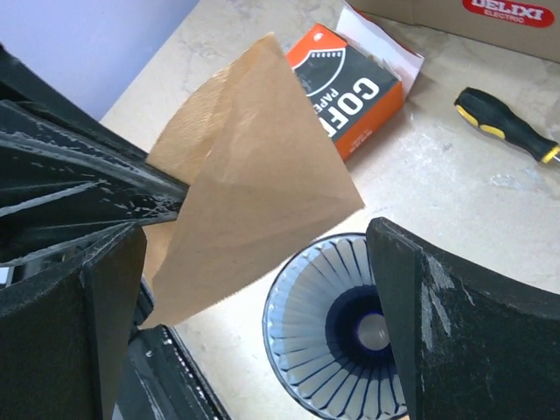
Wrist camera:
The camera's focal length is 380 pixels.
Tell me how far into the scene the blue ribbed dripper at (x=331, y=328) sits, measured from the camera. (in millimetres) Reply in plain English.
It's about 249 millimeters away.
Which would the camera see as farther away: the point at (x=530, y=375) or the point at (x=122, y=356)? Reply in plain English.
That would be the point at (x=122, y=356).
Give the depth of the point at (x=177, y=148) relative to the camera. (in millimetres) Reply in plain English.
It's roughly 127 millimeters from the lens.
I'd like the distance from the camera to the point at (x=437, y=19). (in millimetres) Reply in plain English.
419 millimeters.
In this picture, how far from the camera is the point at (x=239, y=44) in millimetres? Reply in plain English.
The depth is 564 millimeters.
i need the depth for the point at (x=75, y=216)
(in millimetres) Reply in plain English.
Estimated at 132 millimeters.
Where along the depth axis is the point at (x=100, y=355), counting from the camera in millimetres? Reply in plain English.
About 97 millimeters.
